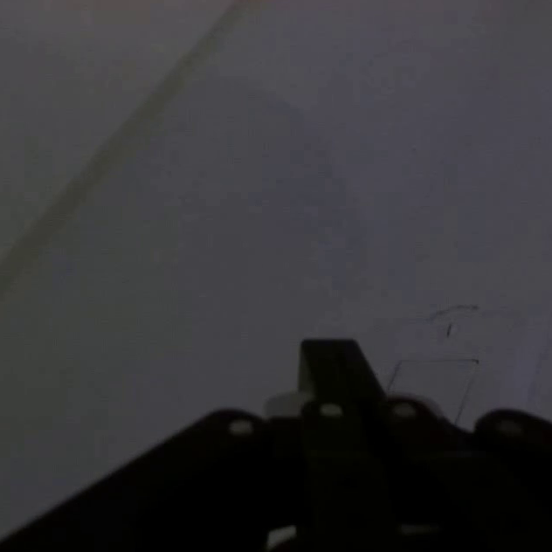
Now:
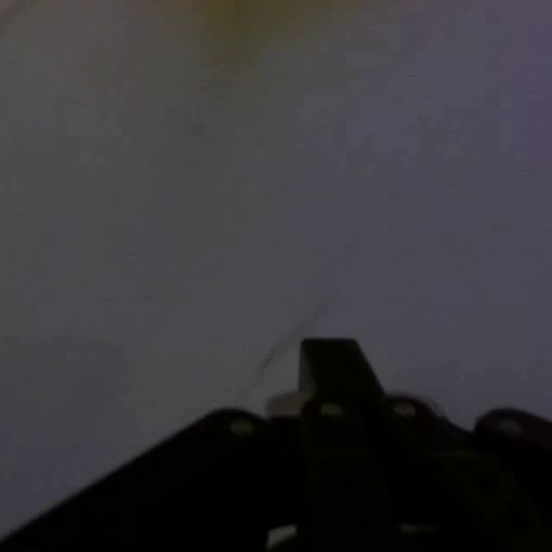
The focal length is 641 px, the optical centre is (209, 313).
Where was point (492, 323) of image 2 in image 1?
out of view
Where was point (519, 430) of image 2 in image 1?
on the gripper
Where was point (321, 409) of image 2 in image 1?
on the gripper
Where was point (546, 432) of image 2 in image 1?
on the gripper
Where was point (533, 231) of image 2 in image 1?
out of view
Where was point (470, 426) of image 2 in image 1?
on the gripper
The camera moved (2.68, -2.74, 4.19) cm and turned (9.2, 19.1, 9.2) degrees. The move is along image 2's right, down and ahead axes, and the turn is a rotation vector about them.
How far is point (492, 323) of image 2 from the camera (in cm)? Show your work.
In image 1: out of view, so can't triangulate
Estimated depth ≈ 20.9 cm
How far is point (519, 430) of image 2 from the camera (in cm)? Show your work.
In image 1: it moves with the camera, so can't triangulate
Estimated depth ≈ 11.7 cm
